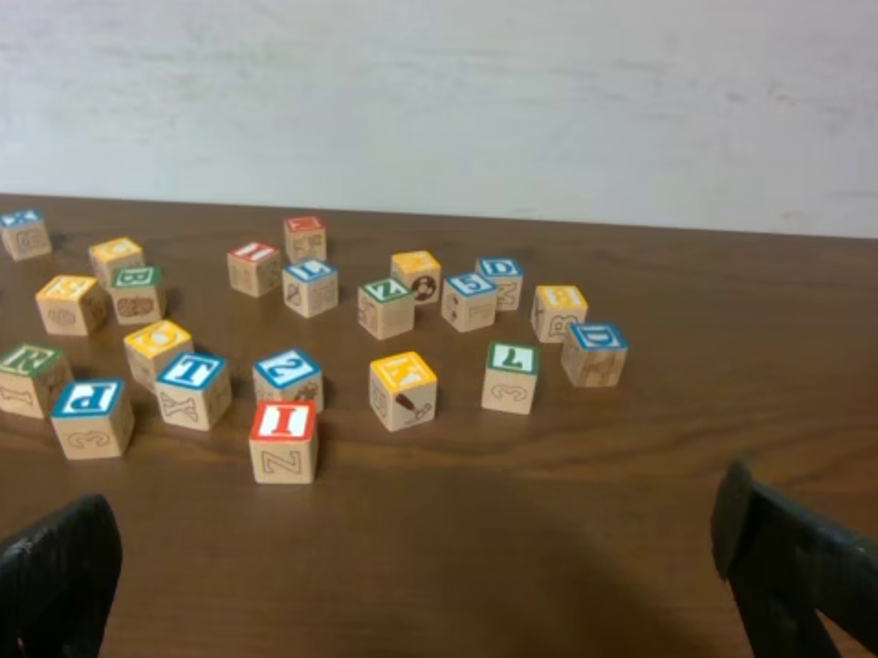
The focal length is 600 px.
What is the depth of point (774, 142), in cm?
55.8
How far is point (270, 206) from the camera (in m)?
0.607
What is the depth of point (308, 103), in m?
0.552
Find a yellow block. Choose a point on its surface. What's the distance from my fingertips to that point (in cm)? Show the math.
Where the fingertips would meet: pixel (407, 546), depth ≈ 9.5 cm
Yellow block: pixel (404, 372), depth ≈ 33.6 cm
Forward = object depth - fingertip depth = 33.6 - 9.5 = 24.1 cm
Right of the fingertips ≈ -0.2 cm
Down from the fingertips ≈ -0.9 cm
Distance = √(forward² + right² + down²) = √(24.1² + (-0.2)² + (-0.9)²) = 24.1 cm
